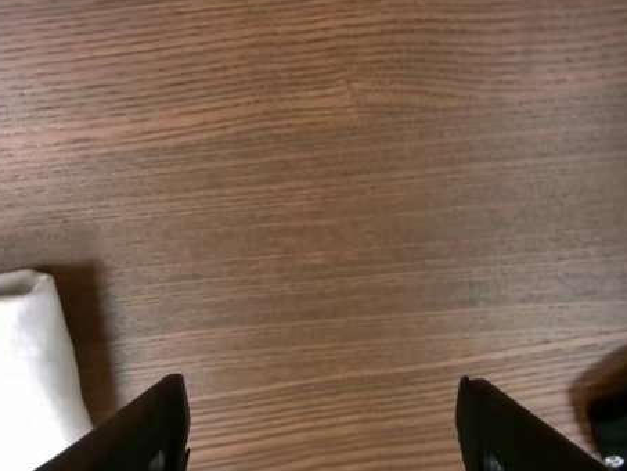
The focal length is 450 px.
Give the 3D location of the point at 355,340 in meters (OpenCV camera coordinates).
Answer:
(0.020, 0.049, 0.211)

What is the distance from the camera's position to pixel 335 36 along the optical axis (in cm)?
17.3

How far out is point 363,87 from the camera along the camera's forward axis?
0.179 m

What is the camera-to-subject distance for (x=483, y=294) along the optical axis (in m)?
0.207

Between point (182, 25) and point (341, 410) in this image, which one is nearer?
point (182, 25)

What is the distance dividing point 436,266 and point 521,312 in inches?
1.95

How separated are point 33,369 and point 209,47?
0.496ft

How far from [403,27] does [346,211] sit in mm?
77

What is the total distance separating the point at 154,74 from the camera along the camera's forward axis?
0.174m

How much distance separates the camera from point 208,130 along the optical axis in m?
0.182

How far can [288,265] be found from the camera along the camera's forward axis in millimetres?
199

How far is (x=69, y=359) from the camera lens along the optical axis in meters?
0.206

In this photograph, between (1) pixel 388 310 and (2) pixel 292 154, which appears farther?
(1) pixel 388 310

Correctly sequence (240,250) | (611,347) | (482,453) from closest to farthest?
(482,453) < (240,250) < (611,347)

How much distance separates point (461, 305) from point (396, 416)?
0.218ft

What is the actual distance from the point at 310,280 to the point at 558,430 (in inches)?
6.21

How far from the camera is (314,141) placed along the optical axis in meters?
0.184

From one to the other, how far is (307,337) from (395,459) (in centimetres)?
8.6

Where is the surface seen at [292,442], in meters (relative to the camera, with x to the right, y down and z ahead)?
(-0.010, 0.104, 0.226)

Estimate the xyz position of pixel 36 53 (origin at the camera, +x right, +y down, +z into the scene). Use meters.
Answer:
(-0.104, -0.068, 0.171)

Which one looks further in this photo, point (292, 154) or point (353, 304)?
point (353, 304)

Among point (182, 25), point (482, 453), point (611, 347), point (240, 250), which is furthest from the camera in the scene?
point (611, 347)

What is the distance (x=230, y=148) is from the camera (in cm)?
18.4
